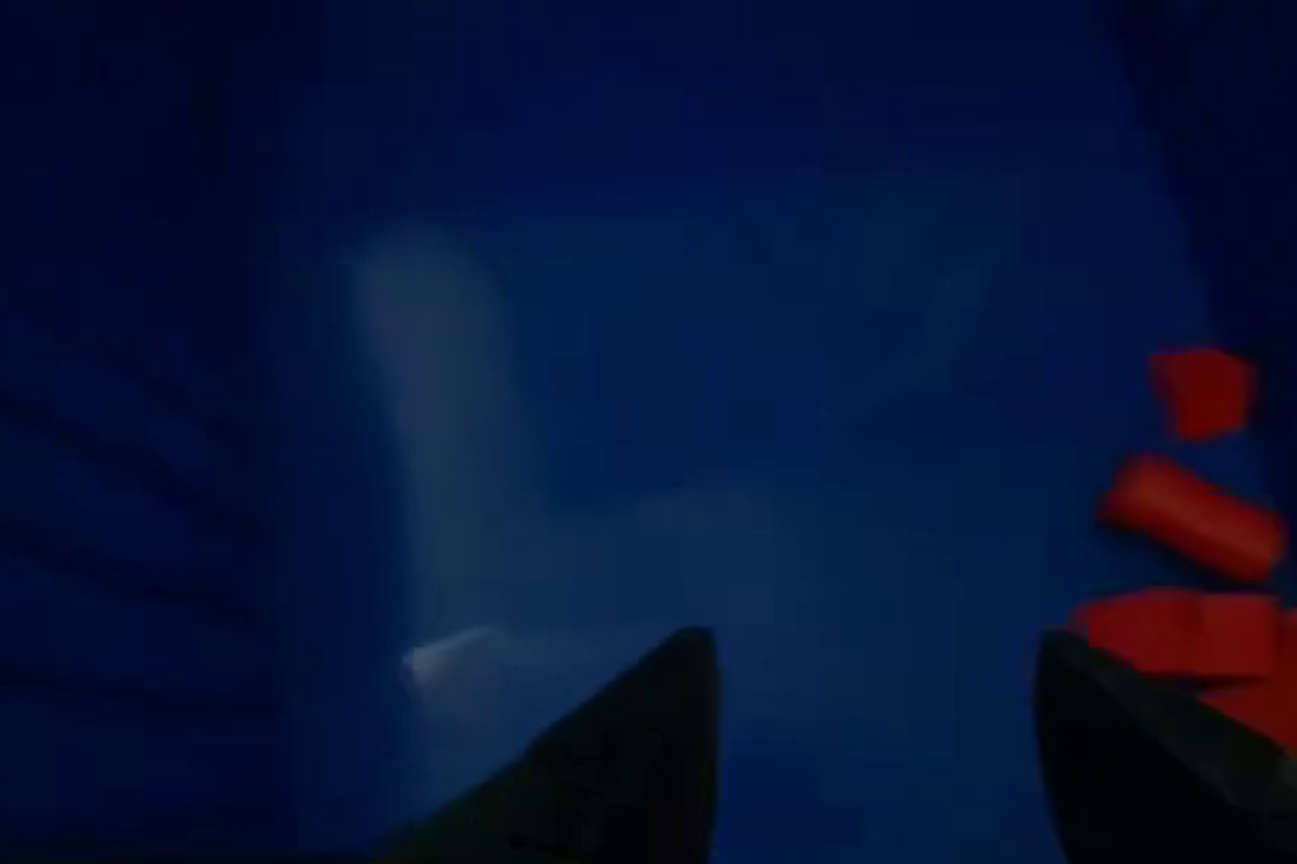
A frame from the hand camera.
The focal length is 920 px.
To get to the blue bin at (476, 336), must the red block at (1202, 378) move right or left in the picture?
=> Left.
Is the red block at (1202, 378) wider than a width of 2 centimetres? (yes/no)
=> Yes.
